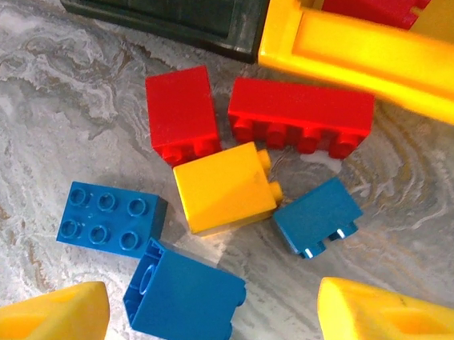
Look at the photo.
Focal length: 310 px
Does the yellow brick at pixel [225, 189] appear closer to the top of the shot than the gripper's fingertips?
yes
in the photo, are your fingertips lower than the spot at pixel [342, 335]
no
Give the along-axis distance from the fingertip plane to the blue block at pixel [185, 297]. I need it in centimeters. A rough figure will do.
2 cm
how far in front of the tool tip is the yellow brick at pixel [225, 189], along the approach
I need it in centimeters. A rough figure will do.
5 cm
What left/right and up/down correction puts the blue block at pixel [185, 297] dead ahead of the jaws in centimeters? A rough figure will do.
1 cm left / 2 cm down
